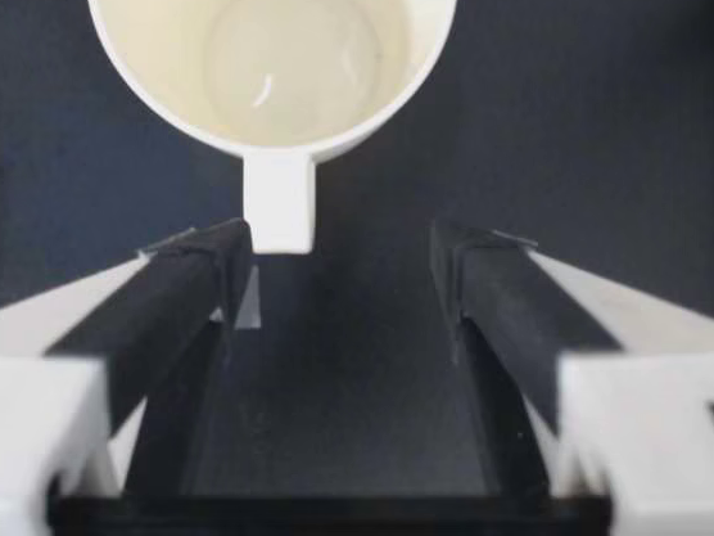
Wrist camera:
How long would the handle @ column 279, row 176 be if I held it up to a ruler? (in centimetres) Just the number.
2.4
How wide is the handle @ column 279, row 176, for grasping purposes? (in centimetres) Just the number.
1.6
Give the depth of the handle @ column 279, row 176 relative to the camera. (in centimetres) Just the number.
18.9
